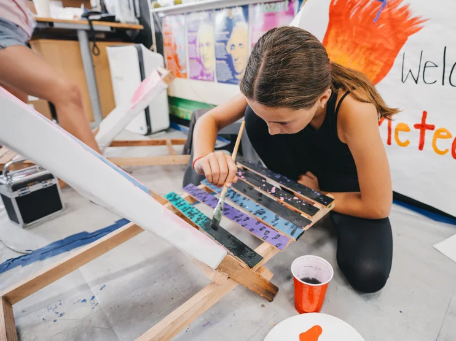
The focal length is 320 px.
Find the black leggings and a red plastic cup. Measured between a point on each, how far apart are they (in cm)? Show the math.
Black leggings: pixel (349, 229), depth ≈ 85.6 cm
Red plastic cup: pixel (310, 282), depth ≈ 75.1 cm
Gap in the image plane ≈ 15.6 cm
Depth gap = 85.6 - 75.1 = 10.5 cm
Total distance = sqrt(gap in the image plane^2 + depth gap^2) = sqrt(15.6^2 + 10.5^2) = 18.8 cm
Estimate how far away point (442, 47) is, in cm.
96.9
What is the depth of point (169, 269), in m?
0.863
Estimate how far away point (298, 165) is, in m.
1.068
